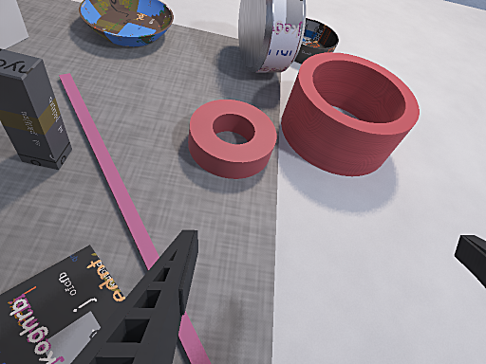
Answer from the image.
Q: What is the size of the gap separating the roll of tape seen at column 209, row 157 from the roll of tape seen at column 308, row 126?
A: roughly 1.8 cm
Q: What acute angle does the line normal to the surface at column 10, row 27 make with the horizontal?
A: roughly 0 degrees
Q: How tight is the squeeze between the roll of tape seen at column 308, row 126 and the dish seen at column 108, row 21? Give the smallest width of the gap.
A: roughly 13.2 cm
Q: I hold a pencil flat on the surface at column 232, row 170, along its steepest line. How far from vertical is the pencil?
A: roughly 0 degrees
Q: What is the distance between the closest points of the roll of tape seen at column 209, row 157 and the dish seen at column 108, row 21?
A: roughly 9.8 cm
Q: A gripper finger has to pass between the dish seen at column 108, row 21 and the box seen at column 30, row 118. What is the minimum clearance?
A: roughly 11.9 cm
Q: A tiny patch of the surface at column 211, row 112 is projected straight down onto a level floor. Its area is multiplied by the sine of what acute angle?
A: roughly 90 degrees
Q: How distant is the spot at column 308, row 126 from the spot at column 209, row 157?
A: roughly 7.9 cm
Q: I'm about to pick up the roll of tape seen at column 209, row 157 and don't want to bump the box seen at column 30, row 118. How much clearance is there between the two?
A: roughly 8.0 cm
